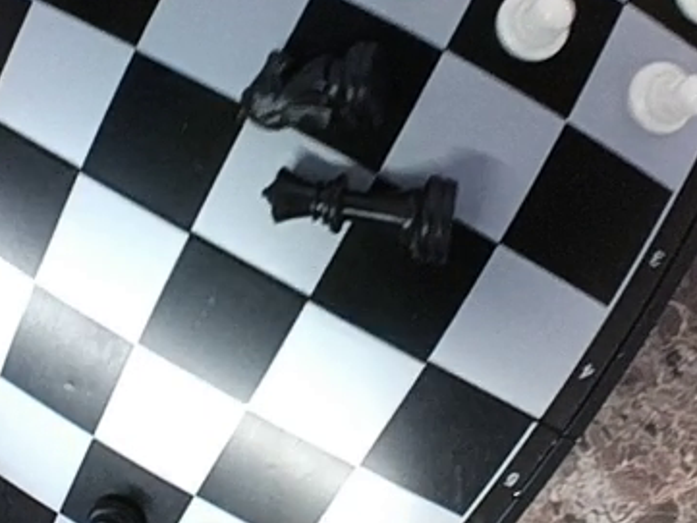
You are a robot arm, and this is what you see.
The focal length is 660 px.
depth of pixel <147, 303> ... 16 centimetres
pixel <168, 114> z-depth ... 15 centimetres
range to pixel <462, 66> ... 14 centimetres
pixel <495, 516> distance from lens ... 16 centimetres
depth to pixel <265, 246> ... 15 centimetres
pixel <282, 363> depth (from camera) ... 16 centimetres
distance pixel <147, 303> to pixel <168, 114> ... 5 centimetres
